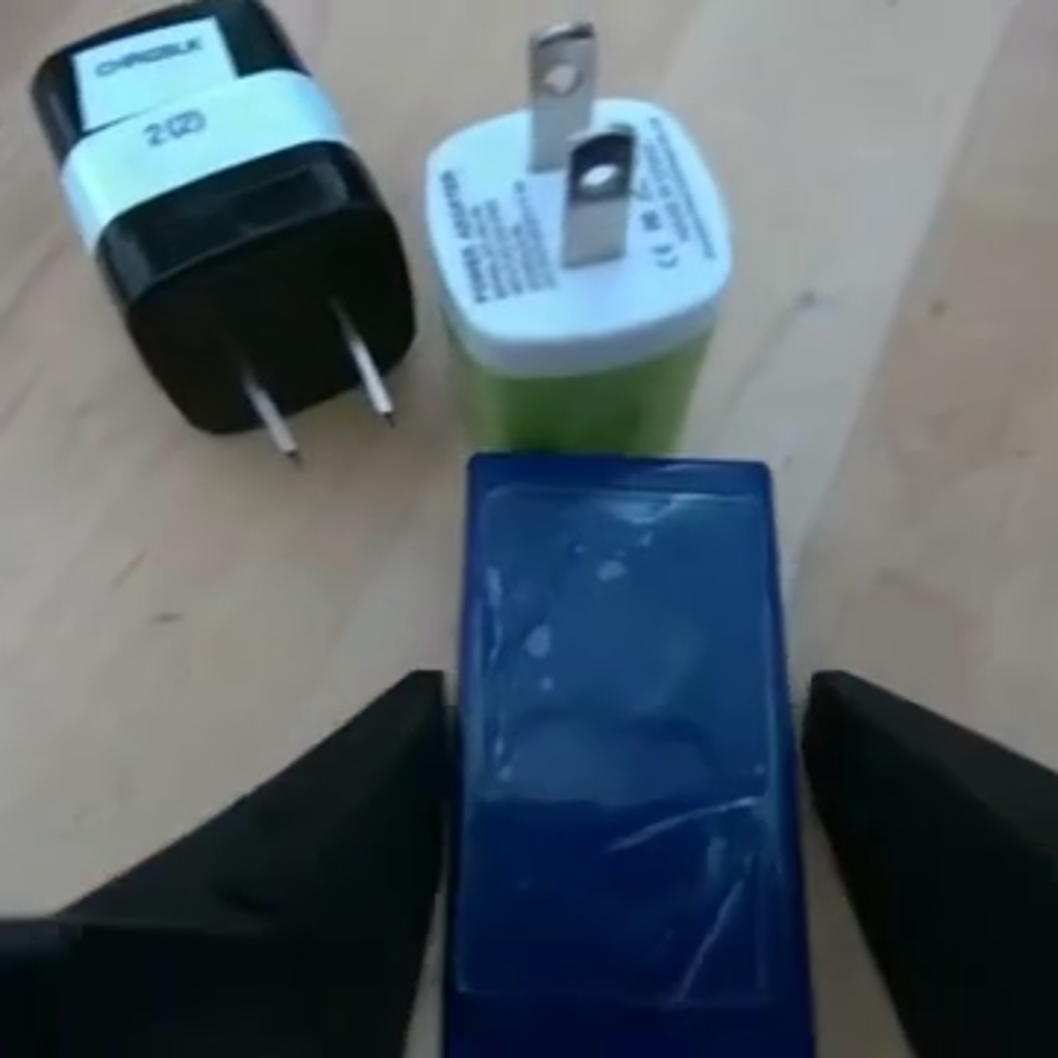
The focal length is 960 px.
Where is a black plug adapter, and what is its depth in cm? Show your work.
Position in the image: (224, 204)
Edge pixels: (105, 289), (360, 161)
Size in the image = √((360 − 105)² + (289 − 161)²) = 285 px
True size ≈ 2.8 cm
Depth = focal length × true size ÷ size in the image = 960 × 2.8 ÷ 285 = 9.4 cm
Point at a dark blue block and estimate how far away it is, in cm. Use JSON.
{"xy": [615, 733], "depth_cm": 8.8}
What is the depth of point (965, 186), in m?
0.12
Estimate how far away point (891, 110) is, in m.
0.12
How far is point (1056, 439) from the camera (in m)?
0.10
